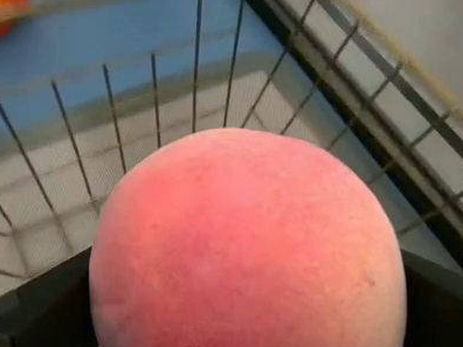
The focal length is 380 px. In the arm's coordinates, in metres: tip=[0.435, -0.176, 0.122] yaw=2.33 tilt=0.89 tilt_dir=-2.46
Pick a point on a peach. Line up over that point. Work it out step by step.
Peach: at (246, 262)
Going straight down, the gripper lands at: (237, 254)
Error right in the picture ≈ -0.006 m (measured parallel to the ground, though from here the point appears right of the landing spot)
Error up in the picture ≈ -0.016 m
Picture right, in the arm's axes = (cos(yaw), sin(yaw)) = (cos(2.33), sin(2.33)) = (-0.688, 0.725)
Picture up, in the arm's axes = (-sin(yaw), cos(yaw)) = (-0.725, -0.688)
Move = error right · picture right + error up · picture up = -0.006 · (-0.688, 0.725) + (-0.016) · (-0.725, -0.688) = (0.016, 0.007) m
Target = tip + move = (0.435, -0.176) + (0.016, 0.007) = (0.451, -0.169) m
Distance to move = √(0.016² + 0.007²) = 0.017 m
Lined up already (within 0.02 m)? 0.017 < 0.02, so yes
